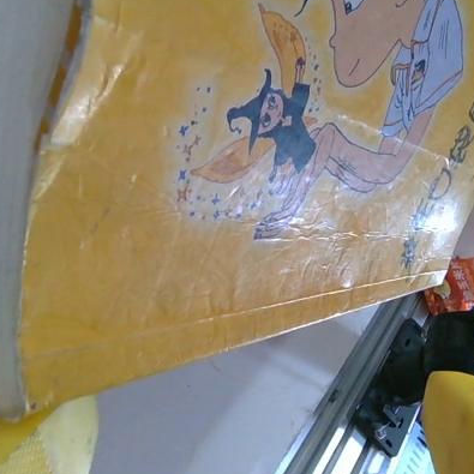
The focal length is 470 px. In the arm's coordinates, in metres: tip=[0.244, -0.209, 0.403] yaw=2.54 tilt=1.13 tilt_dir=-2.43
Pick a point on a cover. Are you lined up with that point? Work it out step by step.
Cover: at (276, 126)
Going straight down, the gripper lands: below the picture
Offset right in the picture ≈ -0.013 m
Offset up in the picture ≈ 0.041 m
Picture right, in the arm's axes = (cos(yaw), sin(yaw)) = (cos(2.54), sin(2.54)) = (-0.824, 0.566)
Picture up, in the arm's axes = (-sin(yaw), cos(yaw)) = (-0.566, -0.824)
Move = offset right × picture right + offset up × picture up = -0.013 × (-0.824, 0.566) + 0.041 × (-0.566, -0.824) = (-0.012, -0.041) m
Target = tip + move = (0.244, -0.209) + (-0.012, -0.041) = (0.232, -0.250) m
Distance to move = √((-0.012)² + (-0.041)²) = 0.043 m
Lined up (within 0.02 m)? 0.043 ≥ 0.02, so no
